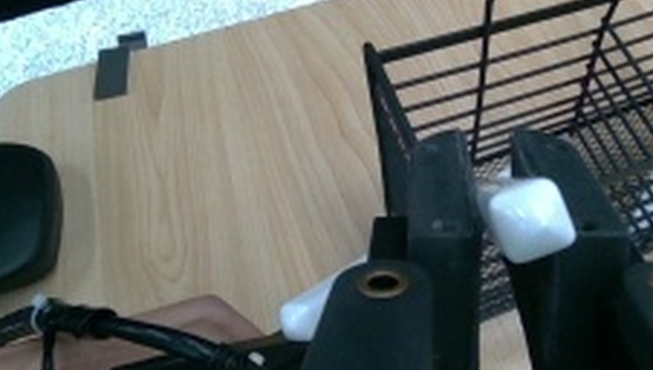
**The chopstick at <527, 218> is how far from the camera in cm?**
7.5 cm

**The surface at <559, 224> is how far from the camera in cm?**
7.3 cm

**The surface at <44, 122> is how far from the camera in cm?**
43.1 cm

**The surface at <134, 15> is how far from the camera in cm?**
147.7 cm

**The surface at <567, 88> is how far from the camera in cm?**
38.0 cm

